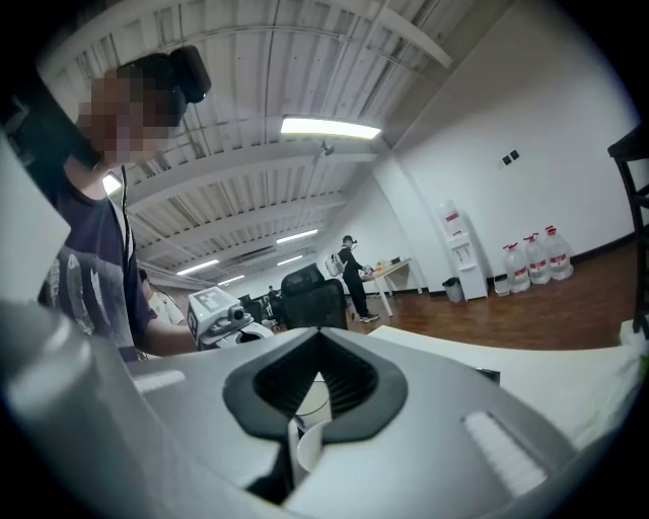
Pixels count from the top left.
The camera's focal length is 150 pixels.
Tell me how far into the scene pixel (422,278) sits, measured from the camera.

It's about 2697 mm away.

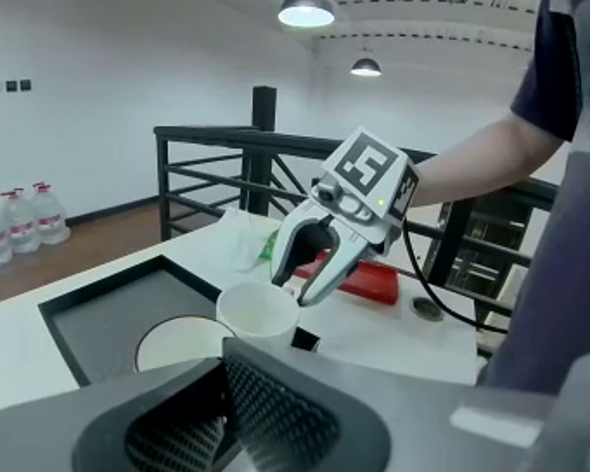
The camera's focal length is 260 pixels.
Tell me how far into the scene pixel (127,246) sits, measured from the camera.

It's about 1914 mm away.

